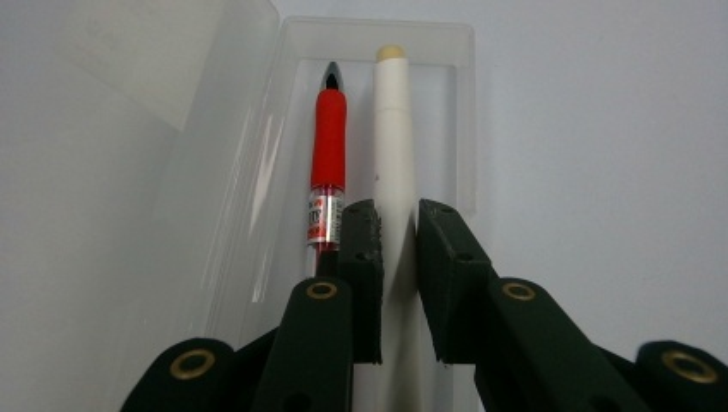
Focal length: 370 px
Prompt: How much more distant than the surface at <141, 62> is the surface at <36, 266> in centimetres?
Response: Depth difference is 3.3 cm.

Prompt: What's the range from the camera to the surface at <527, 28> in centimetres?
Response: About 15.8 cm from the camera.

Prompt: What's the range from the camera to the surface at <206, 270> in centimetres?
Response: Around 12.3 cm.

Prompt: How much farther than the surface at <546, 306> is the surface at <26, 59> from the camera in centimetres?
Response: About 10.0 cm.

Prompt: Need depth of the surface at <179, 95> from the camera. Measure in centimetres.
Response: Estimated at 10.4 cm.

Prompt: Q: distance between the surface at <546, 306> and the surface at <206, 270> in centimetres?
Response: That's roughly 10.2 cm.

